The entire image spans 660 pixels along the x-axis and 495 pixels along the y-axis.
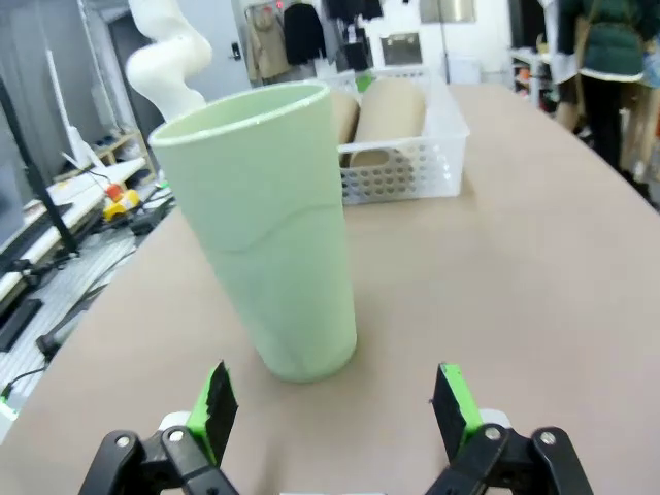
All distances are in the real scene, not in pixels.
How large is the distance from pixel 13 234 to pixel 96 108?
2679 mm

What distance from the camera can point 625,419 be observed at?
0.149 meters

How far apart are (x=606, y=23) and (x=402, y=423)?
1827 mm

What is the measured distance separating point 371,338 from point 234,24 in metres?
3.873

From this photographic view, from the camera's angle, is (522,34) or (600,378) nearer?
(600,378)

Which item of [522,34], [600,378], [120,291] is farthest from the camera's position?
[522,34]

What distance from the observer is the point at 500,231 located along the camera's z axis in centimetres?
31.2

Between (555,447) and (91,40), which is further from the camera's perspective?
(91,40)

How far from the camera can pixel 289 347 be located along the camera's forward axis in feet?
0.660

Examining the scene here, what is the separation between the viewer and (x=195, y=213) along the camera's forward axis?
151mm

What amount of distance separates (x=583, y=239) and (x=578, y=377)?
0.499ft

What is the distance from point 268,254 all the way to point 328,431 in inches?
4.15

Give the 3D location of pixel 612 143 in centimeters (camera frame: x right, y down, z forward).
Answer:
(137.6, -57.3, 141.5)

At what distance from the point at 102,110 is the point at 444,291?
3702 millimetres

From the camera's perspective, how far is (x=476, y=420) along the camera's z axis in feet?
0.313

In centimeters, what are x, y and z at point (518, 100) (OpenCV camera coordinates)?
(38.3, -32.9, 65.9)

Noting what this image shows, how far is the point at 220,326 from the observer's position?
0.280 m

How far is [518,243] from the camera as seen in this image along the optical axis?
0.294m

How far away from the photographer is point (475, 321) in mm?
237

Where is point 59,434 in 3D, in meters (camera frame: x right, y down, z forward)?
(-0.204, 0.131, 0.206)

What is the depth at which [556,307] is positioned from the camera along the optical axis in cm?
22.9

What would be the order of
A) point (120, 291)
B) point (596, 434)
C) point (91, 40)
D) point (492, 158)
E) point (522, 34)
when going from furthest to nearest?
point (522, 34) → point (91, 40) → point (492, 158) → point (120, 291) → point (596, 434)
